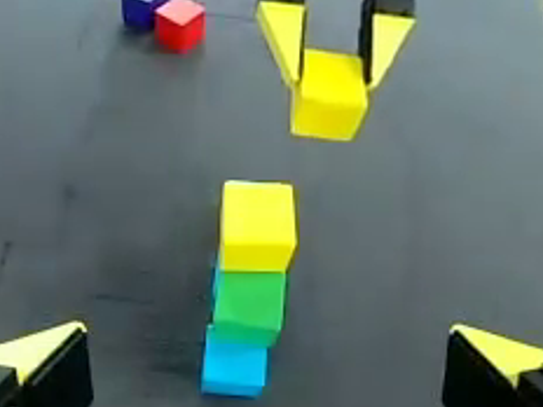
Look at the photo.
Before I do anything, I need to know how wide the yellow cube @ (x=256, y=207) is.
I'd say 3.0cm.
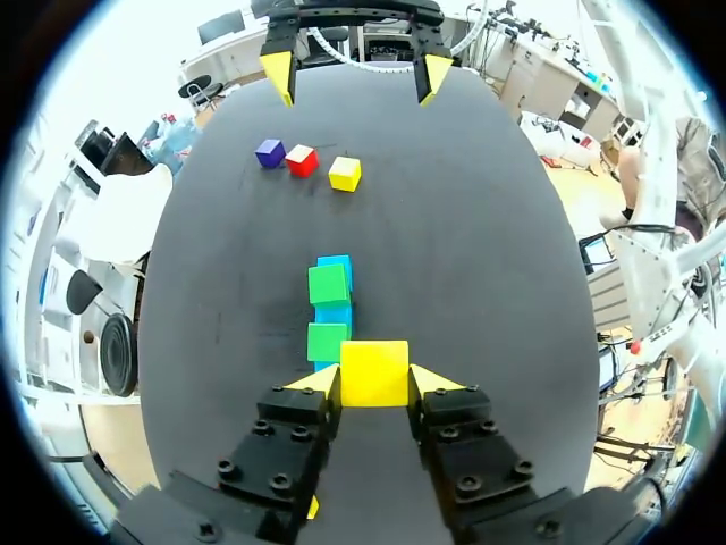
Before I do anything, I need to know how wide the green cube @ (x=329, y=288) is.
I'd say 3.2cm.
